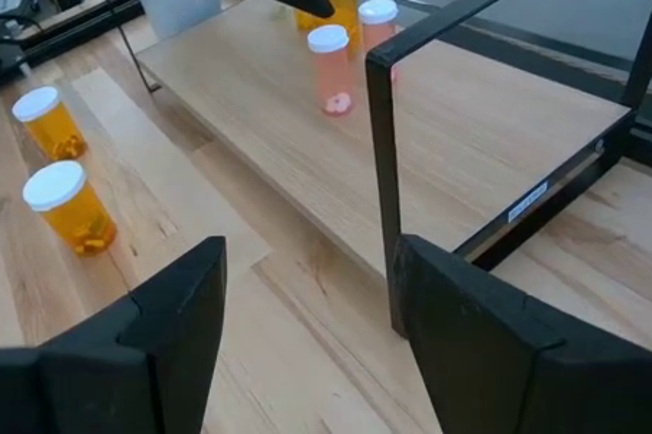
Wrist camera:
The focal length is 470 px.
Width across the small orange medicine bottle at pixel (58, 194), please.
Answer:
4.0 cm
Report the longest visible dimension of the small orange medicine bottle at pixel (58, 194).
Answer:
7.6 cm
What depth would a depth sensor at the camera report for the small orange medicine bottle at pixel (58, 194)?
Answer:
32.8 cm
